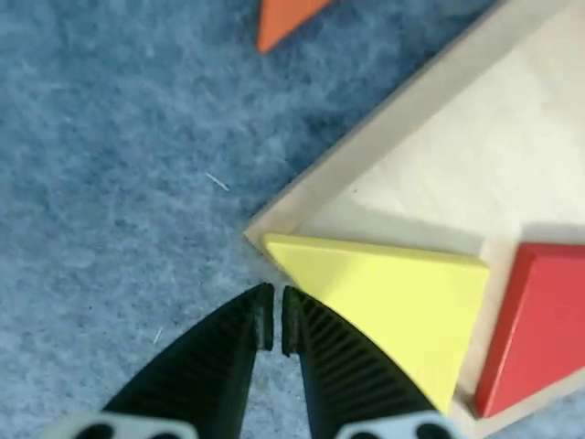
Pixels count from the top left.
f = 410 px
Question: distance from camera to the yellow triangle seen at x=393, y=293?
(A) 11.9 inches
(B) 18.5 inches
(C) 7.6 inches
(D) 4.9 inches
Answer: D

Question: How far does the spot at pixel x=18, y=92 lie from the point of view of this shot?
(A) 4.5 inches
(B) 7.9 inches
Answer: A

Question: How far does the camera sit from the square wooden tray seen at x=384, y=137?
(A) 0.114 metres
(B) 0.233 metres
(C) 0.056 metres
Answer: A

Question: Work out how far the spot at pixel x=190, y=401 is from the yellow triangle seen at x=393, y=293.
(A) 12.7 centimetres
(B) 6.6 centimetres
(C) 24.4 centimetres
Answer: B

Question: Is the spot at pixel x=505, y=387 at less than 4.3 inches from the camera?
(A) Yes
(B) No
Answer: B

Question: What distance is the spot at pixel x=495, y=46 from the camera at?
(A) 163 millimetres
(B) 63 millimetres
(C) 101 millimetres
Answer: C

